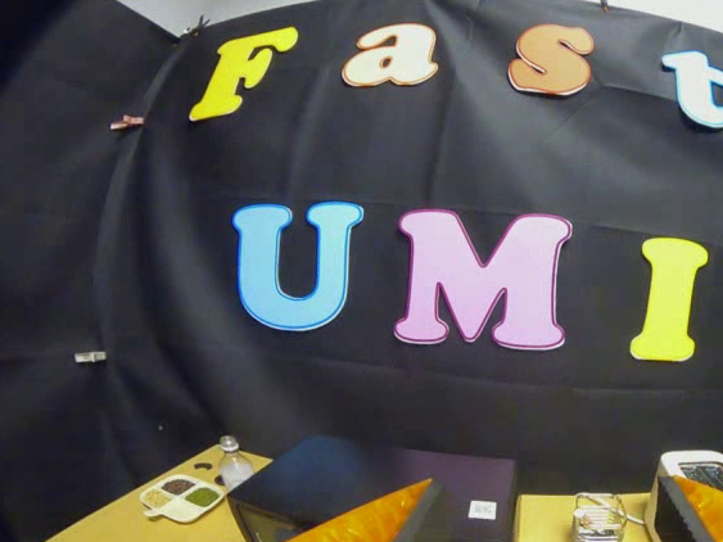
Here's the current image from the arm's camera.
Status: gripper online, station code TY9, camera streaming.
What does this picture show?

Colorful cut-out letters reading "Fast UMI" hang on a black cloth backdrop above a table with a divided dish, a clear bottle and a large dark box-shaped object, with orange gripper fingers at the bottom edge.

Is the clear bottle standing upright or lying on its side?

Standing upright

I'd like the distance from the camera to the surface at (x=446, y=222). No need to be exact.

87cm

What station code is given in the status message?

The station code is TY9.

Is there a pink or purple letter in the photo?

Yes, the M

